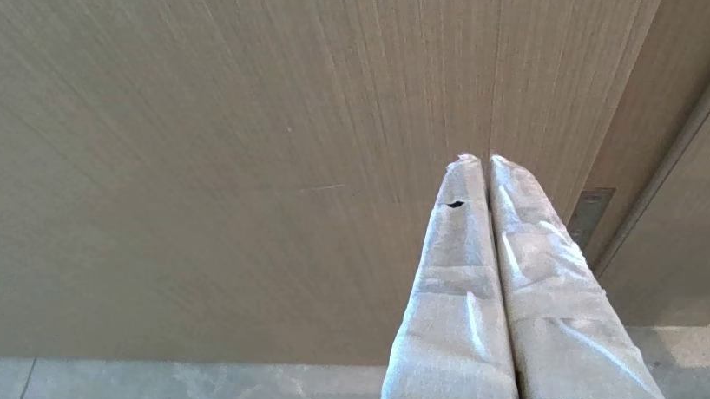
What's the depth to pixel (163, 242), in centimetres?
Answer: 37.6
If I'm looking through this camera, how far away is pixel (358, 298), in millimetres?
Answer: 451
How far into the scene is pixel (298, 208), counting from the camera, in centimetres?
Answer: 31.6
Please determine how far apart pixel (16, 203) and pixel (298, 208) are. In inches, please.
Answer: 6.2
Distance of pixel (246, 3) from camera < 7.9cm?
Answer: no
